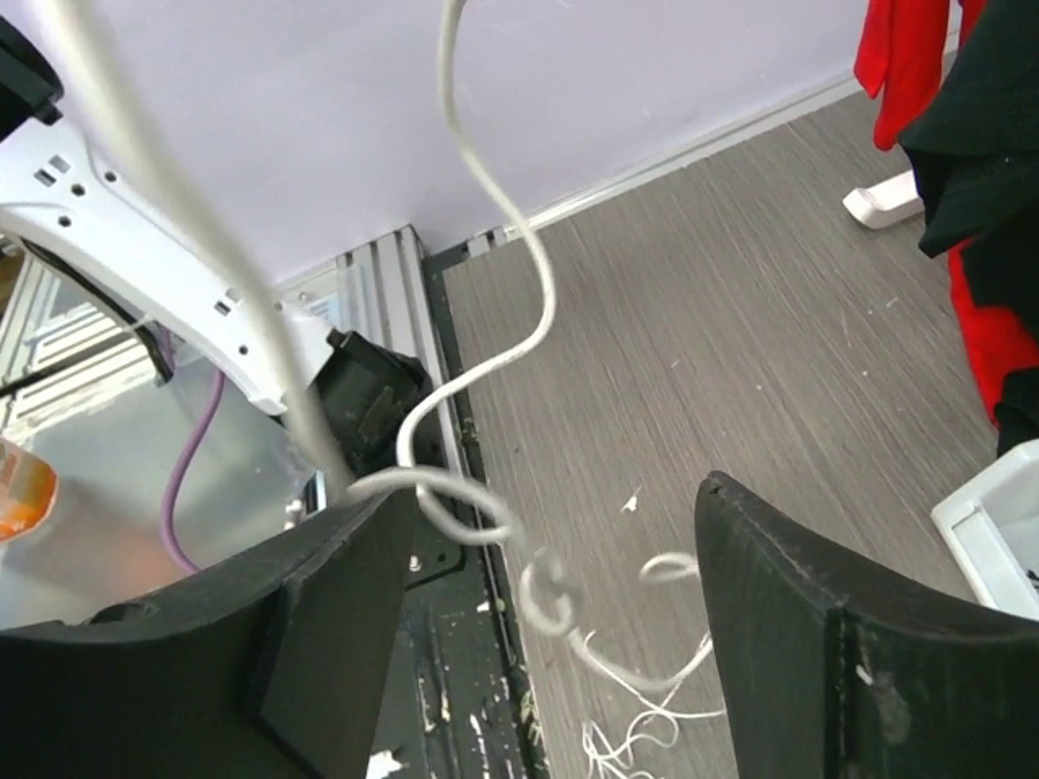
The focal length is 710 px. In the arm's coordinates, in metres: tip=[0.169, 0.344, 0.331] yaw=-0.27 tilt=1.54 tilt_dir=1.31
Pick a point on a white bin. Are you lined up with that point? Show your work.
White bin: pixel (995, 518)
Spot straight below the gripper: (719, 768)
Gap right in the image ≈ 0.175 m
Gap up in the image ≈ 0.112 m
Image right, in the arm's axes = (cos(yaw), sin(yaw)) = (cos(-0.27), sin(-0.27)) = (0.964, -0.267)
Image up, in the arm's axes = (-sin(yaw), cos(yaw)) = (0.267, 0.964)
Move = gap right · image right + gap up · image up = 0.175 · (0.964, -0.267) + 0.112 · (0.267, 0.964) = (0.199, 0.061) m
New position = tip + move = (0.169, 0.344) + (0.199, 0.061) = (0.368, 0.405) m
Length of the move = √(0.199² + 0.061²) = 0.208 m
Lined up (within 0.02 m)? 0.208 ≥ 0.02, so no
